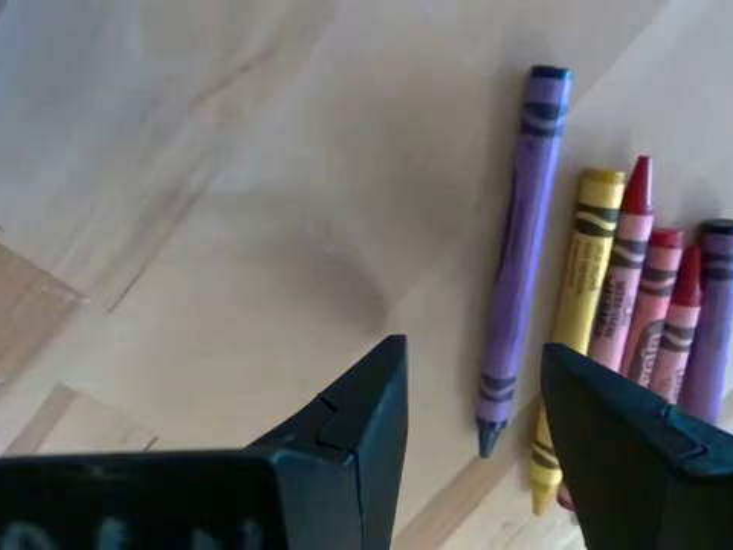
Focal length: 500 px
Question: Operator check: the red-pink crayon at [665, 252] left or right of TCP? Use a full sentence.
Answer: In this image, the red-pink crayon at [665, 252] sits on the gripper's right.

Question: Say the depth of the pink crayon at [610, 330]. Use a full sentence.
Answer: The distance between the lens and the pink crayon at [610, 330] is 11.7 centimeters.

Question: Tell the distance of the fingers tips to the yellow crayon at [603, 184]. Use a full sentence.
Answer: The separation between the fingertips and the yellow crayon at [603, 184] measures 4.5 centimeters.

Question: Give the lateral move that would center the gripper on the purple crayon at [548, 84]. Use a full sentence.
Answer: The arm's lateral step to align the jaws with the purple crayon at [548, 84] is 1.1 centimeters right.

Question: Move the jaws to point at the pink crayon at [610, 330]: how far each way? Use a full sentence.
Answer: Getting the TCP in line with the pink crayon at [610, 330] takes 2.9 centimeters right and 0.2 centimeters up.

Question: How far ahead of your fingertips is the purple crayon at [548, 84], counting only the way the gripper faces? Use a full sentence.
Answer: The remaining forward travel before the fingers are even with the purple crayon at [548, 84] is 1.0 centimeters.

